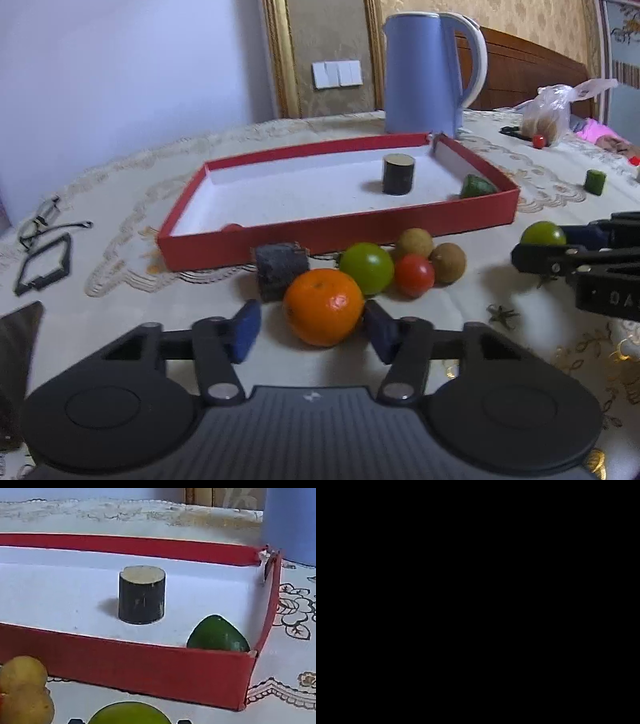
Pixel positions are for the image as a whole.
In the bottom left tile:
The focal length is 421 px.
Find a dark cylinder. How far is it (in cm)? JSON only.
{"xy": [141, 595], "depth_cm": 29.7}
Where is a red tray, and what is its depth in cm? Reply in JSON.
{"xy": [79, 652], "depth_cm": 23.1}
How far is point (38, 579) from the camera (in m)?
0.399
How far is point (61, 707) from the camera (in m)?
0.226
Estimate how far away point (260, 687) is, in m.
0.232
